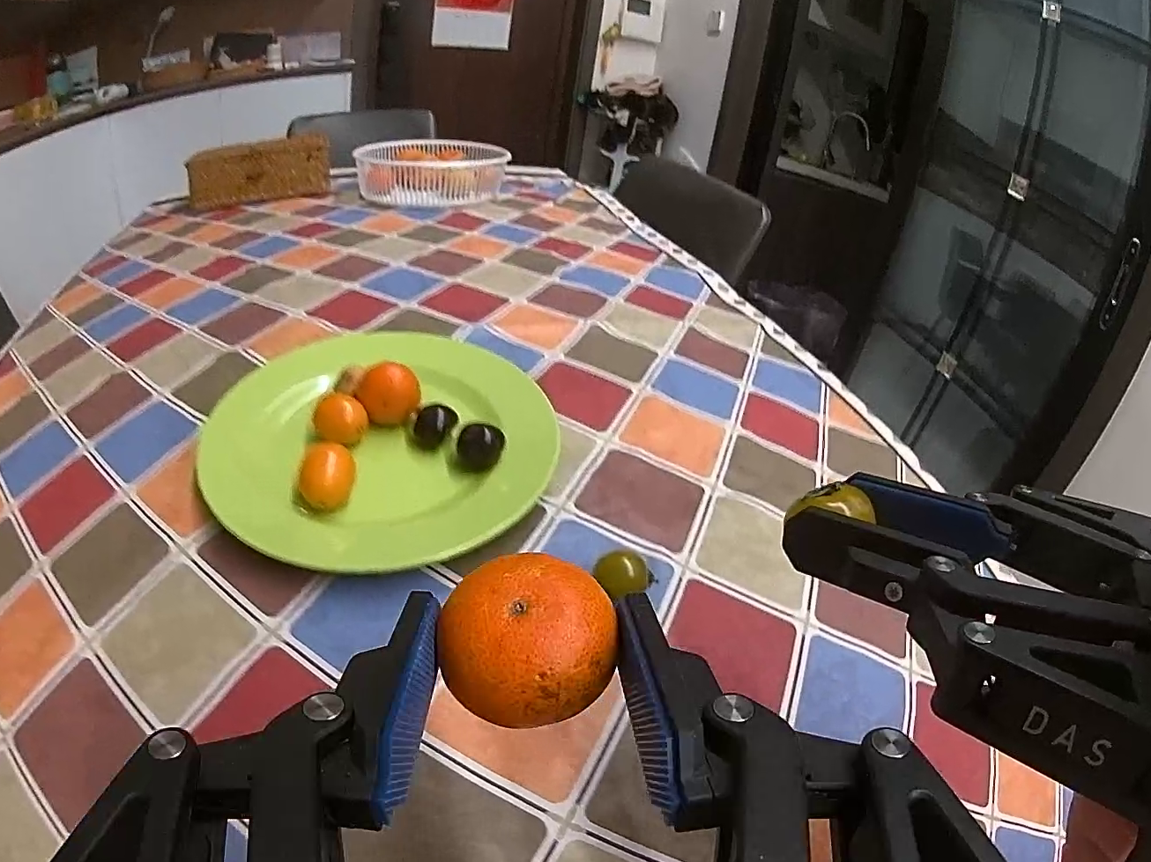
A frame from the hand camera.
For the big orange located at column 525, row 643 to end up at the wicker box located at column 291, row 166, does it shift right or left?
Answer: Left
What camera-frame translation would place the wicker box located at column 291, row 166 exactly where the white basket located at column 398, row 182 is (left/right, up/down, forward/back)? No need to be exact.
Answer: Right by 0.20m, down by 0.06m, back by 0.00m
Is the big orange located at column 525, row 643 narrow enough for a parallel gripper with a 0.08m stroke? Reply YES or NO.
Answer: YES
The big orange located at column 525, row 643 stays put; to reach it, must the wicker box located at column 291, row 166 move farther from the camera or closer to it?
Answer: Closer
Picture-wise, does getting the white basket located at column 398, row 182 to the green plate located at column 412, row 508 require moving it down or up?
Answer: Down
